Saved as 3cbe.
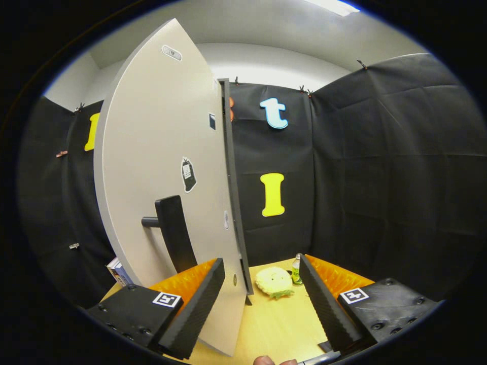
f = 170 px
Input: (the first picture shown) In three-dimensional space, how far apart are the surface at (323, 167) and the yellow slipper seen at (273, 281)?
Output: Roughly 30.6 in
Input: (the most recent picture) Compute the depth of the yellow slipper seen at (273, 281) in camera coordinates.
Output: Roughly 21.6 in
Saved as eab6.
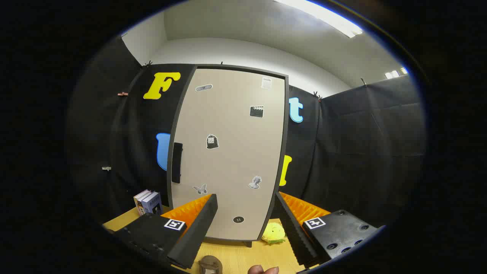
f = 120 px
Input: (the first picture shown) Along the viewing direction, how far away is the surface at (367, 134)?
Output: Roughly 24.2 in
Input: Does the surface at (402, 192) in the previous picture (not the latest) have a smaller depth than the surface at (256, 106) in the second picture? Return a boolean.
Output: False
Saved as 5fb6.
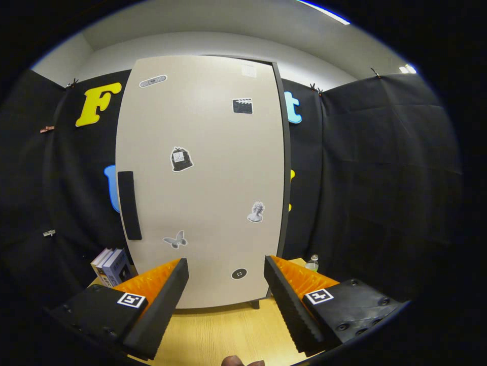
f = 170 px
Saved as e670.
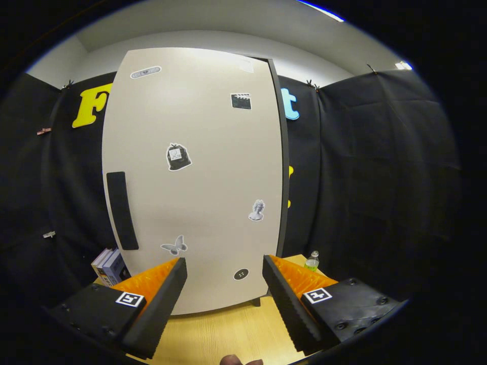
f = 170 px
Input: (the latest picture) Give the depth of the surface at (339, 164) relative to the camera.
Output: Roughly 33.4 in
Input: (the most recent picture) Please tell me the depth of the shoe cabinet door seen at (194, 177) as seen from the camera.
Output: Roughly 9.3 in
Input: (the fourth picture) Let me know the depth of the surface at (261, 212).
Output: Roughly 11.9 in
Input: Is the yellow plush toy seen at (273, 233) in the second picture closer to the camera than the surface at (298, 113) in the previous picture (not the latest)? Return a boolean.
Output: True
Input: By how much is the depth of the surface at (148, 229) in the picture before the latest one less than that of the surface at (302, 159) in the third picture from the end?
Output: 28.1 in
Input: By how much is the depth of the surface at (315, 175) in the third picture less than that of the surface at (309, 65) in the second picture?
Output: 7.4 in
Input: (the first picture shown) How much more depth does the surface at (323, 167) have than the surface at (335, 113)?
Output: Roughly 5.9 in
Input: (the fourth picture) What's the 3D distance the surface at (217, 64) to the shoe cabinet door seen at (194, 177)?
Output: Roughly 9.6 in
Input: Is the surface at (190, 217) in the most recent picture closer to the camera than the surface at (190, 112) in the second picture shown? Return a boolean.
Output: True
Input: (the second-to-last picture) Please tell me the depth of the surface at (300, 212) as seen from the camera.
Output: Roughly 36.1 in
